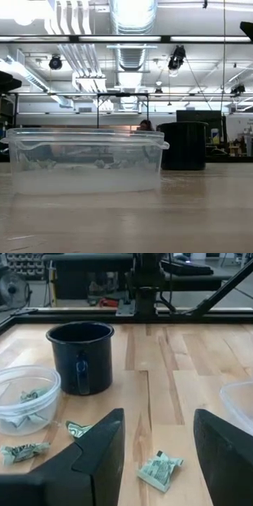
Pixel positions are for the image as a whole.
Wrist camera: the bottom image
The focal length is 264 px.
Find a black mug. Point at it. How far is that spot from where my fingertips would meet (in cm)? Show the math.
Where the fingertips would meet: at (161, 420), depth ≈ 11.0 cm
Black mug: at (80, 355), depth ≈ 38.6 cm
Ahead = object depth - fingertip depth = 38.6 - 11.0 = 27.6 cm
Right of the fingertips ≈ -9.1 cm
Down from the fingertips ≈ -4.7 cm
Straight-line distance = √(ahead² + right² + down²) = √(27.6² + (-9.1)² + (-4.7)²) = 29.4 cm
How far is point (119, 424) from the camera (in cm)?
9.0
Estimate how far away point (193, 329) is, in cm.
66.7
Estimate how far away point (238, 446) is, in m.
0.073
